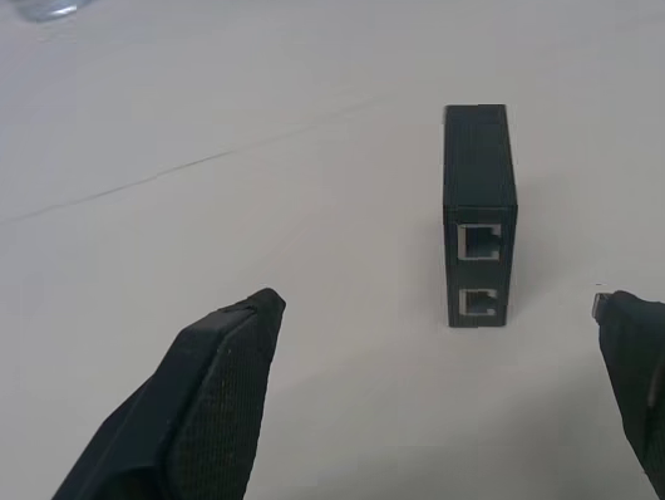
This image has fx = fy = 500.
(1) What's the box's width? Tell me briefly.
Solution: About 1.9 centimeters.
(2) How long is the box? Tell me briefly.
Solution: Around 6.8 centimeters long.
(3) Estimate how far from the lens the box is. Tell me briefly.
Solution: 12.5 centimeters.
